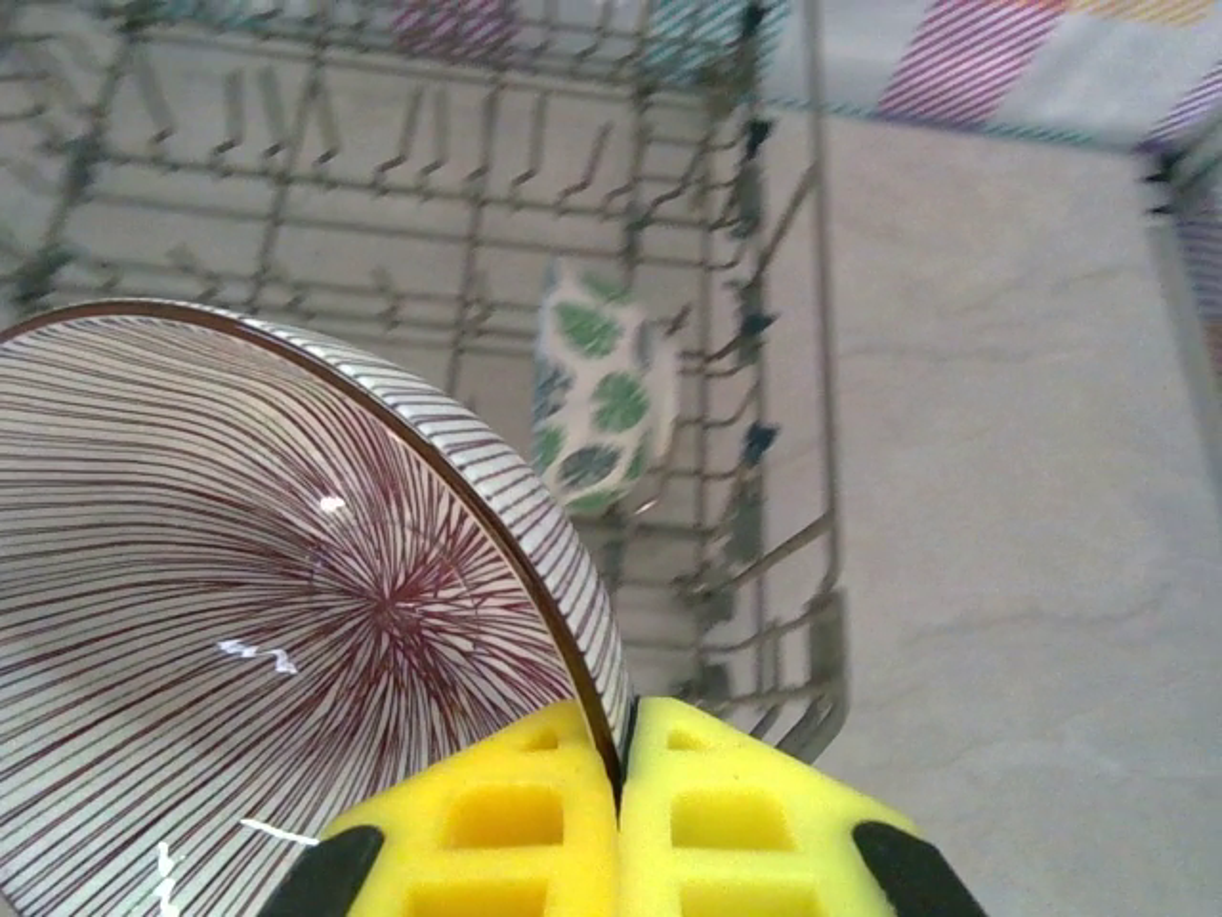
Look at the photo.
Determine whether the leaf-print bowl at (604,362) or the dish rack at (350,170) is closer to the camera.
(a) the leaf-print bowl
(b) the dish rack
a
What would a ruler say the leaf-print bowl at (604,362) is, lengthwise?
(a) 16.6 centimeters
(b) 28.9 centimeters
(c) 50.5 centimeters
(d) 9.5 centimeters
d
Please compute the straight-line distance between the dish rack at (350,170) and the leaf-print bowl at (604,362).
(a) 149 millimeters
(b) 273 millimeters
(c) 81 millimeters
b
